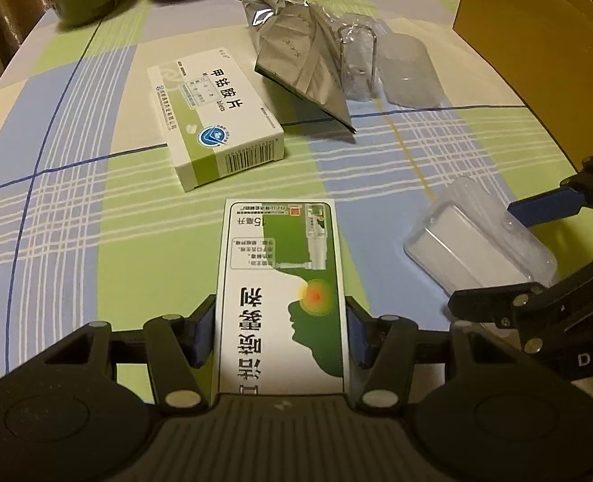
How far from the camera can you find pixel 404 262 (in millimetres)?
188

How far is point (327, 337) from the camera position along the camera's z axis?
13.0 centimetres

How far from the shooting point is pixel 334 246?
15.0 cm

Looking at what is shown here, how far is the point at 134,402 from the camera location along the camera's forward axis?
56 mm

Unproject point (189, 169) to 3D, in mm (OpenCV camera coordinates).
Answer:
(-64, -43, 191)

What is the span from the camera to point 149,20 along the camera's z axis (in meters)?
0.319

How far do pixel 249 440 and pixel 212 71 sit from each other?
248 millimetres

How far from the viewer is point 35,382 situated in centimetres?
5.3

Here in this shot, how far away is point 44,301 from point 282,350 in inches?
5.99

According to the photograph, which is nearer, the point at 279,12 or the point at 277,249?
the point at 277,249

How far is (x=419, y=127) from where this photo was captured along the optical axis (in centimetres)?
24.4

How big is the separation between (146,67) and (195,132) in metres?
0.145

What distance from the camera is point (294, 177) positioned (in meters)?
0.214

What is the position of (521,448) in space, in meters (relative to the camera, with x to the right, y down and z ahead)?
(0.040, 0.037, 0.041)

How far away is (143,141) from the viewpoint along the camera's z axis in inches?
8.83

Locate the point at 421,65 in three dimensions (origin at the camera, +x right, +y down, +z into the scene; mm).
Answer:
(124, -169, 282)

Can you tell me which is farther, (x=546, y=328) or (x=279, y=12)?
(x=279, y=12)

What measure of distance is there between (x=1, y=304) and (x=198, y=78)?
0.709ft

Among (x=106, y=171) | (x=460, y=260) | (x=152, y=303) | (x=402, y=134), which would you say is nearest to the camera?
(x=152, y=303)

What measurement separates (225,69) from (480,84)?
0.841 ft

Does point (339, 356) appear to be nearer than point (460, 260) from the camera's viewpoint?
Yes

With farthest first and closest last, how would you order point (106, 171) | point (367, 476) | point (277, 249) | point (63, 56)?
point (63, 56)
point (106, 171)
point (277, 249)
point (367, 476)

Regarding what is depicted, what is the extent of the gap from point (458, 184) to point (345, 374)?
16.4 cm
